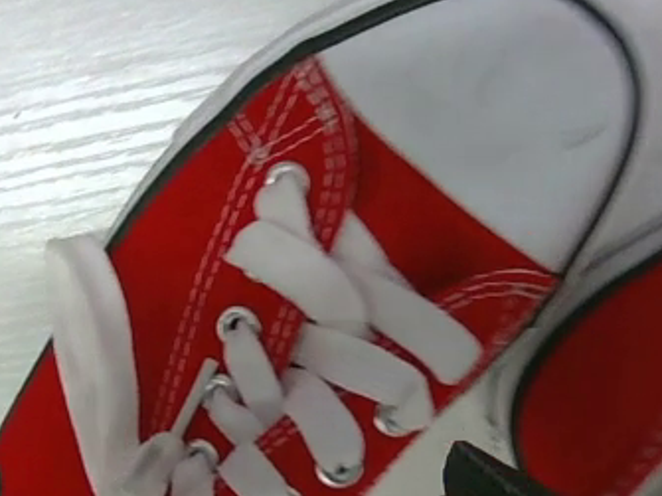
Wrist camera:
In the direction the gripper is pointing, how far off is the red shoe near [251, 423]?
0.6 inches

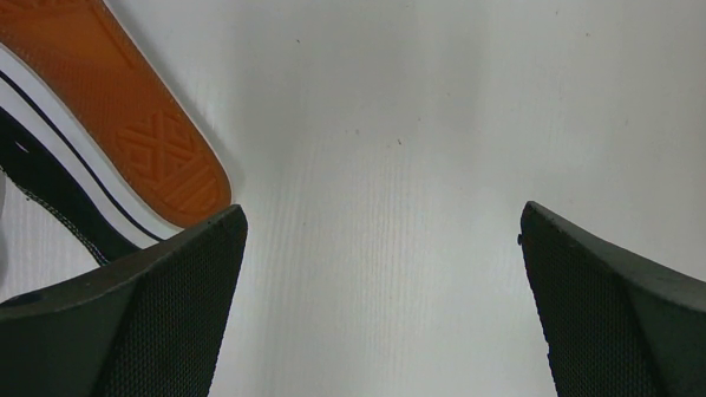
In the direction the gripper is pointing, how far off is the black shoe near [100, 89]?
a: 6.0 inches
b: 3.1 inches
b

